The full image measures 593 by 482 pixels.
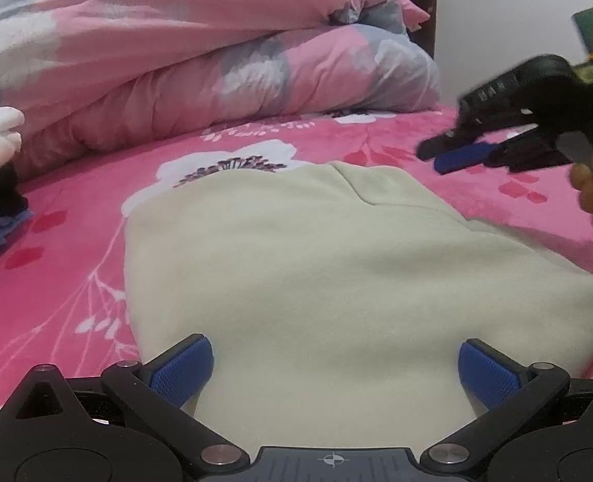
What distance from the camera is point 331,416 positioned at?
12.0 cm

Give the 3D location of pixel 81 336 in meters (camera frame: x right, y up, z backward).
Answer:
(-0.139, -0.059, -0.213)

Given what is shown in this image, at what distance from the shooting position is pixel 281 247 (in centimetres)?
18.1

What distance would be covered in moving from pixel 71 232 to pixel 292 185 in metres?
0.263

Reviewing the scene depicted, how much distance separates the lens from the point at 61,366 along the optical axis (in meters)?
0.189

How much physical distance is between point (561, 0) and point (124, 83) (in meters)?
1.572

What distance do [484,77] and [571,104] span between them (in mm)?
1735

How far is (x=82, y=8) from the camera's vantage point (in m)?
0.412

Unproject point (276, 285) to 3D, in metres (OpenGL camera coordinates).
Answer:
(-0.009, -0.019, -0.162)

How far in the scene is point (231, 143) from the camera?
1.910 feet

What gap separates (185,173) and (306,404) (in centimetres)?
41.1

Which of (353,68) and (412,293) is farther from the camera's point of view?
(353,68)

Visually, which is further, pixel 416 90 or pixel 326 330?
pixel 416 90

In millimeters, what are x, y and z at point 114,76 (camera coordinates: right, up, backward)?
(-284, 251, -506)

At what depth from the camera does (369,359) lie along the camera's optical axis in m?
0.137

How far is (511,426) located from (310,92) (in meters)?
0.710

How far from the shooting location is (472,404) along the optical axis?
11.7 centimetres

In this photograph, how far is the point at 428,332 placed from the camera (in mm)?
141

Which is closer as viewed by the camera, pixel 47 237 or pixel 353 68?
pixel 47 237

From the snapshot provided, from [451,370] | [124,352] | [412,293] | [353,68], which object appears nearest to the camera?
[451,370]

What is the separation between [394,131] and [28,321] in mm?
604

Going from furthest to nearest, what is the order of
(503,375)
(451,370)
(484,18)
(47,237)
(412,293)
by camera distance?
(484,18), (47,237), (412,293), (451,370), (503,375)

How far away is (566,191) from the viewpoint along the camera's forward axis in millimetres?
401
